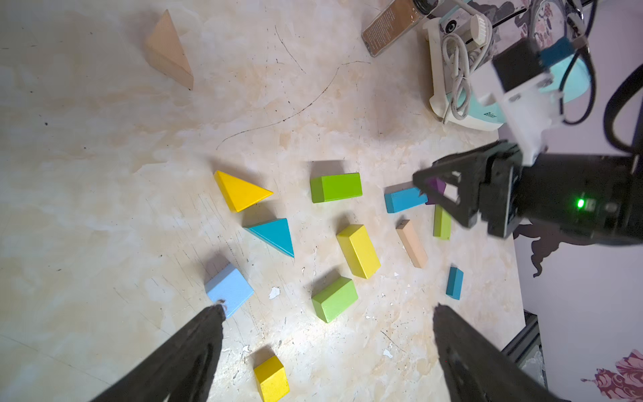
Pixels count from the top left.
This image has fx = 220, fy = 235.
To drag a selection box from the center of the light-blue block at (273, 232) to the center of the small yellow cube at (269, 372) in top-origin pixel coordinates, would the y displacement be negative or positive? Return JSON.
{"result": "positive"}
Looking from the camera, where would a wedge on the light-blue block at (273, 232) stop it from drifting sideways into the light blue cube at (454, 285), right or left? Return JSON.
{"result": "right"}
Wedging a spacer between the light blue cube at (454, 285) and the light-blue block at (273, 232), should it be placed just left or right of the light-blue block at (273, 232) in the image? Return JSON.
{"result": "right"}
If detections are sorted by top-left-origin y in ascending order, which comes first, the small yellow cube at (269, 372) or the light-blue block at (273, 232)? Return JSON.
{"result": "the light-blue block"}
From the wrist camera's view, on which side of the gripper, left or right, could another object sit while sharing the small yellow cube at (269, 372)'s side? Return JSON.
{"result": "left"}
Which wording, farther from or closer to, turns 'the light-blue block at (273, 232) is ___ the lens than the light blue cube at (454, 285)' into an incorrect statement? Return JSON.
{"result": "farther from"}
